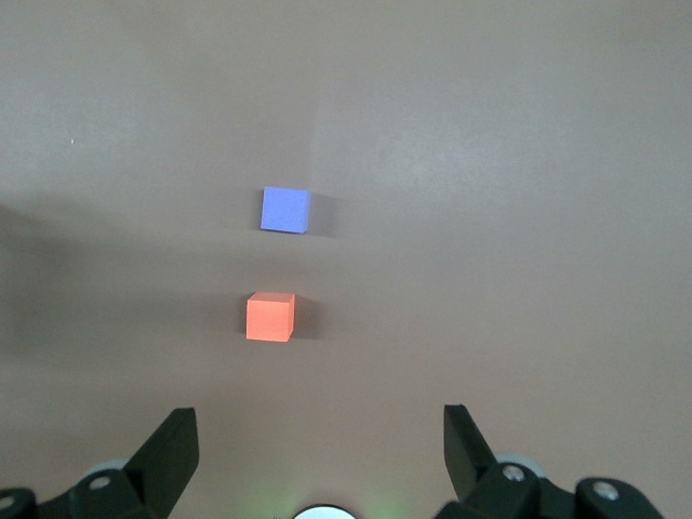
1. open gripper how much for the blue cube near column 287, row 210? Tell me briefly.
roughly 6.6cm
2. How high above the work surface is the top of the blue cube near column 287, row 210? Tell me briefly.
It reaches 6.2cm.
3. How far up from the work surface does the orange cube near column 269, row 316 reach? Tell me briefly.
I'd say 6.2cm.
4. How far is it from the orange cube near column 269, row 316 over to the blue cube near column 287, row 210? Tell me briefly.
I get 15.8cm.
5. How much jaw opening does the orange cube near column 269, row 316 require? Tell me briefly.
It measures about 6.8cm.
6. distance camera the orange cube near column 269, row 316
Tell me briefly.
It's roughly 61.8cm from the lens.
